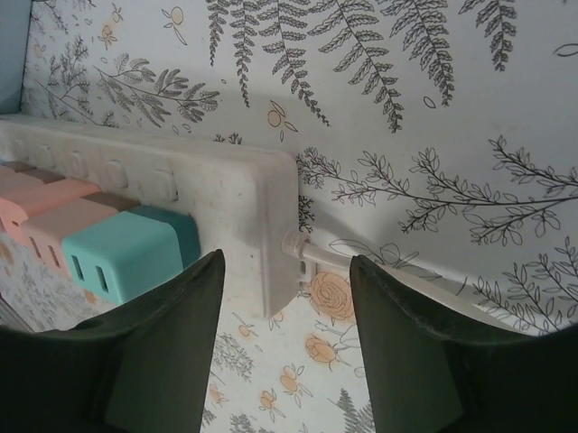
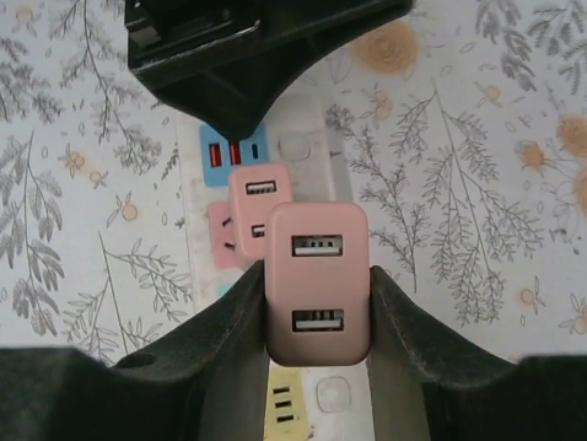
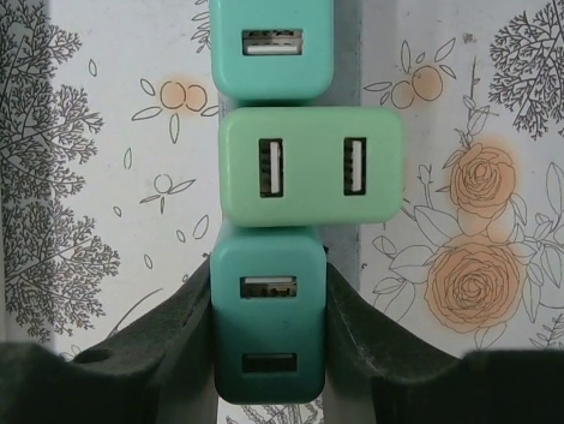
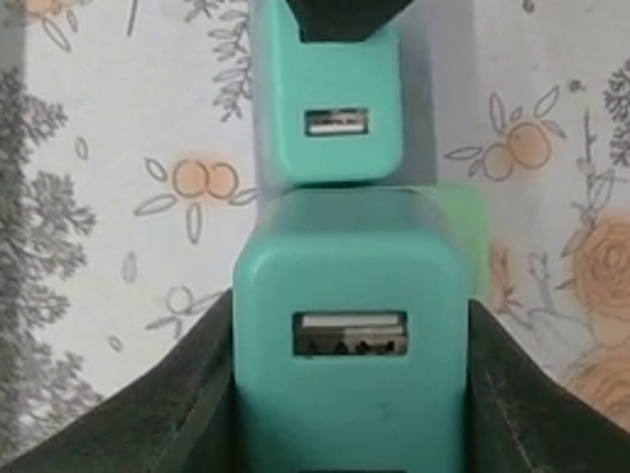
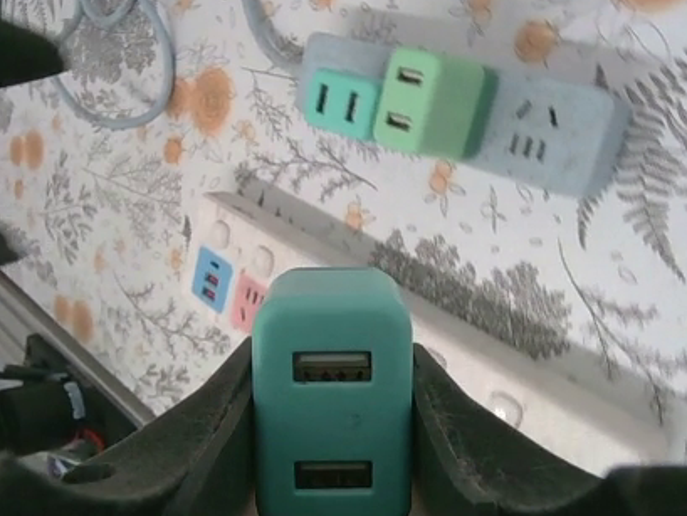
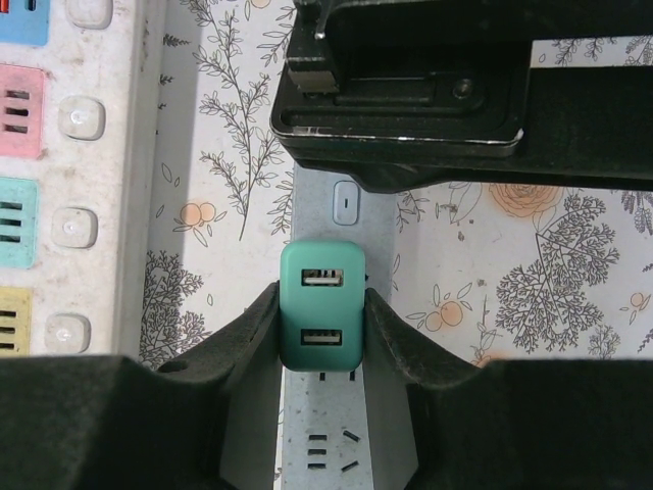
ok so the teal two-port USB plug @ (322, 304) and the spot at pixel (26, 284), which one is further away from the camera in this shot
the spot at pixel (26, 284)
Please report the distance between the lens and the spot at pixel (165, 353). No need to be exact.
approximately 190 mm
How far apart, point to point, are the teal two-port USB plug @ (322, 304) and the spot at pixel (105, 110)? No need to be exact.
approximately 114 mm
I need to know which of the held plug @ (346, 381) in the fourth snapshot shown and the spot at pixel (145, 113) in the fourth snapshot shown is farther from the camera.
the spot at pixel (145, 113) in the fourth snapshot shown
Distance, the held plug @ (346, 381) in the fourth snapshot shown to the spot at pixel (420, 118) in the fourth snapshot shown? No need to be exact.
approximately 155 mm
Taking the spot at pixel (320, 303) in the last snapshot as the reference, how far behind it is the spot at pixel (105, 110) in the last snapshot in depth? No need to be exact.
approximately 33 mm
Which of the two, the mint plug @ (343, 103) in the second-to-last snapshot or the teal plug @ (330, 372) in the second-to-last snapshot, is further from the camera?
the mint plug
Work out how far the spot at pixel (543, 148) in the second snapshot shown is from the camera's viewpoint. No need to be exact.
approximately 302 mm
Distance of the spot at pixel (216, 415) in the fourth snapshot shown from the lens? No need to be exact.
approximately 102 mm
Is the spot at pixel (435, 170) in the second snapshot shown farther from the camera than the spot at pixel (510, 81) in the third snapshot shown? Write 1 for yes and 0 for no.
1
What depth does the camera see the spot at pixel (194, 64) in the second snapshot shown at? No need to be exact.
approximately 169 mm
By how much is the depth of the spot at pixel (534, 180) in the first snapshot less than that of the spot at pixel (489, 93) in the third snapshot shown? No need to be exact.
62 mm
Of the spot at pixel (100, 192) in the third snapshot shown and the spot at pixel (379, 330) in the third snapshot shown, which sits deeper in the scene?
the spot at pixel (100, 192) in the third snapshot shown
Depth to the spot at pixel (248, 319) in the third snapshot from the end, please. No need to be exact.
approximately 107 mm
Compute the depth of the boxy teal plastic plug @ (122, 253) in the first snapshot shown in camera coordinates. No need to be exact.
approximately 142 mm
